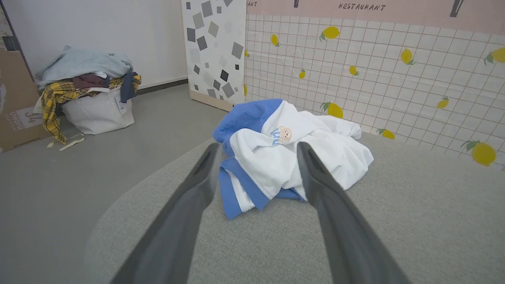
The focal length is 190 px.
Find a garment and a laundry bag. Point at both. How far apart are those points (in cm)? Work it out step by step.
Garment: at (260, 131), depth ≈ 31.1 cm
Laundry bag: at (99, 114), depth ≈ 111.5 cm
Difference in the image plane ≈ 90.9 cm
Depth difference = 111.5 − 31.1 = 80.4 cm
Distance = √(difference in the image plane² + depth difference²) = √(90.9² + 80.4²) = 121.4 cm
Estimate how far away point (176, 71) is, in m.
1.879
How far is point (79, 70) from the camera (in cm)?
99.5
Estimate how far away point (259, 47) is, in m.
1.084
